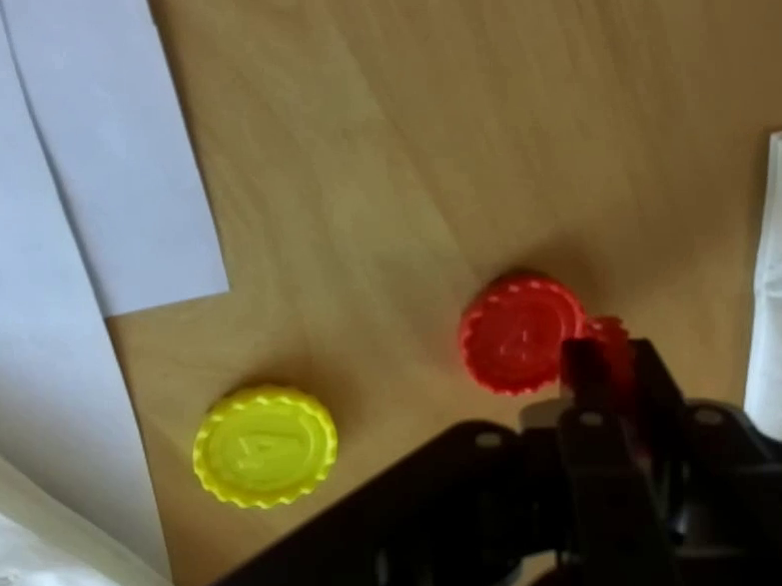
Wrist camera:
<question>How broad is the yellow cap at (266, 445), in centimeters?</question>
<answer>The yellow cap at (266, 445) is approximately 3.1 centimeters in width.</answer>
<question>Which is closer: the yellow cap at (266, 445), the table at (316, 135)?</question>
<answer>Of the table at (316, 135) and the yellow cap at (266, 445), the one nearer the lens is the table.</answer>
